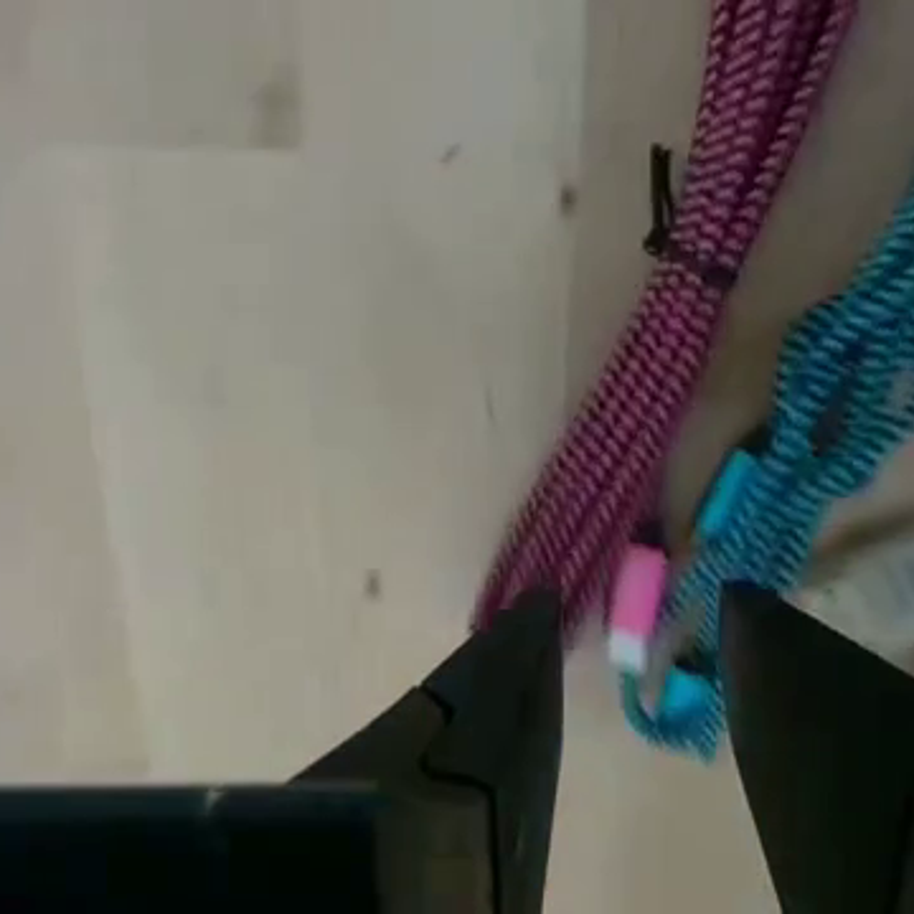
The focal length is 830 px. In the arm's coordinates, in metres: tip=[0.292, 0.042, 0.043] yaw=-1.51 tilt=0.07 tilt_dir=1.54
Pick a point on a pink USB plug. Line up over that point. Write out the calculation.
Pink USB plug: at (635, 605)
Spot straight below the gripper: (632, 479)
Gap right in the picture ≈ 0.001 m
Gap up in the picture ≈ -0.024 m
Picture right, in the arm's axes = (cos(yaw), sin(yaw)) = (cos(-1.51), sin(-1.51)) = (0.061, -0.998)
Picture up, in the arm's axes = (-sin(yaw), cos(yaw)) = (0.998, 0.061)
Move = gap right · picture right + gap up · picture up = 0.001 · (0.061, -0.998) + (-0.024) · (0.998, 0.061) = (-0.024, -0.002) m
Target = tip + move = (0.292, 0.042) + (-0.024, -0.002) = (0.268, 0.040) m
Length of the move = √((-0.024)² + (-0.002)²) = 0.024 m
Already lined up (within 0.02 m)? 0.024 ≥ 0.02, so no
